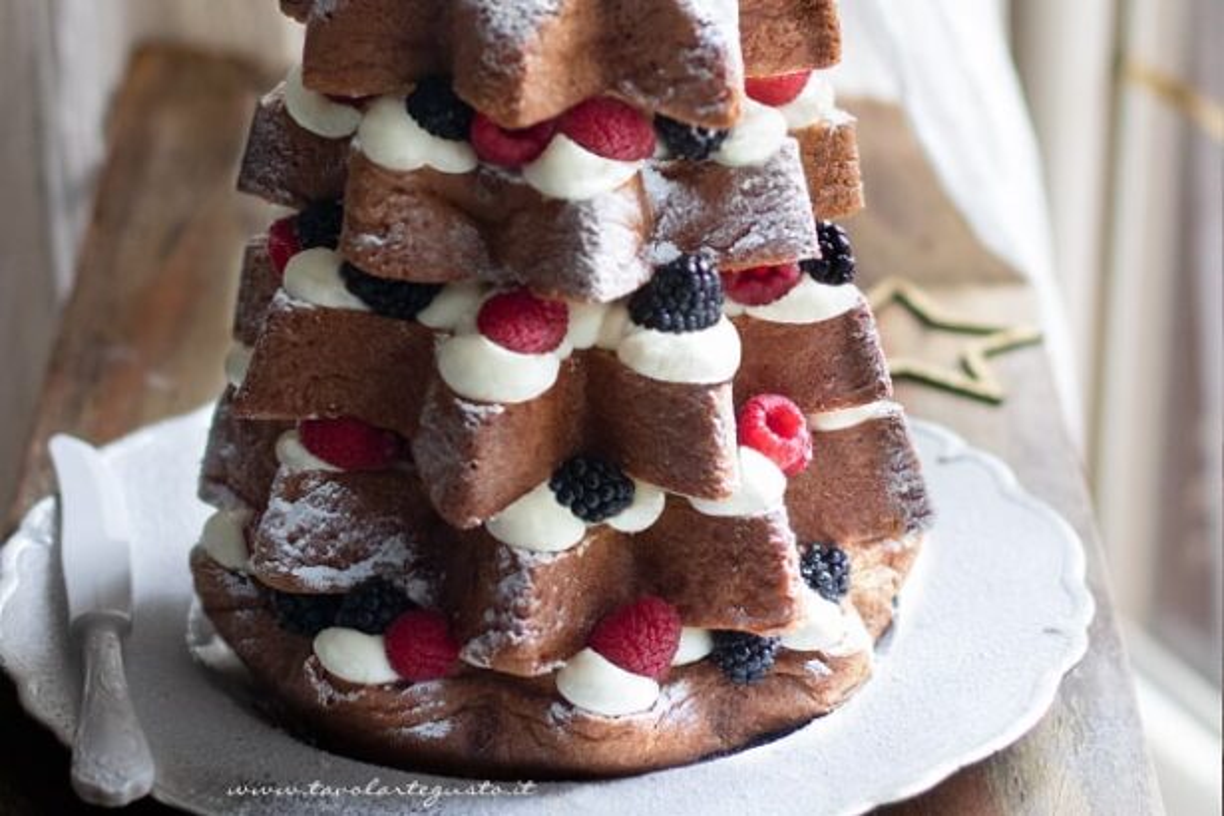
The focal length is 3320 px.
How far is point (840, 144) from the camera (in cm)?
87.8
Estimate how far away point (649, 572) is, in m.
0.88
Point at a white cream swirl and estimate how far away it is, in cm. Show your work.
Pixel: (805, 303)
Edge pixels: (729, 313), (862, 297)
Span in pixels = √((862 − 729)² + (313 − 297)²) = 134 px
Real span ≈ 3.6 cm
Distance from the camera = focal length × real span ÷ span in pixels = 3320 × 3.6 ÷ 134 = 89.2 cm
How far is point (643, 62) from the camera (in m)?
0.82
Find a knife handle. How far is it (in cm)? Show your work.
Pixel: (108, 723)
Edge pixels: (100, 615), (114, 807)
Span in pixels = √((114 − 100)² + (807 − 615)²) = 193 px
Real span ≈ 4.9 cm
Distance from the camera = focal length × real span ÷ span in pixels = 3320 × 4.9 ÷ 193 = 84.3 cm
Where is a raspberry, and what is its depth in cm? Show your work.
Pixel: (349, 442)
Edge pixels: (299, 432), (399, 452)
Span in pixels = √((399 − 299)² + (452 − 432)²) = 102 px
Real span ≈ 2.7 cm
Distance from the camera = focal length × real span ÷ span in pixels = 3320 × 2.7 ÷ 102 = 87.9 cm
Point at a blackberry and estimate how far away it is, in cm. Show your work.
Pixel: (389, 293)
Edge pixels: (341, 275), (432, 301)
Span in pixels = √((432 − 341)² + (301 − 275)²) = 95 px
Real span ≈ 2.5 cm
Distance from the camera = focal length × real span ÷ span in pixels = 3320 × 2.5 ÷ 95 = 87.4 cm
